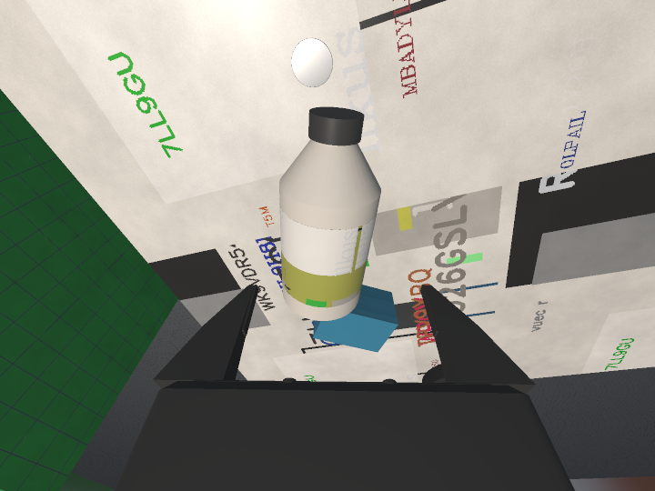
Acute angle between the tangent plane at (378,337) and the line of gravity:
90 deg
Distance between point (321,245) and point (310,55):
109 mm
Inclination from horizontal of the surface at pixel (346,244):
22 deg
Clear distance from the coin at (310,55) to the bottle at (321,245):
19 mm
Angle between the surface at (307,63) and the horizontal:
0 deg
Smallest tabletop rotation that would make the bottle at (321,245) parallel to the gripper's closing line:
84 deg
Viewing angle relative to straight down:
36 deg
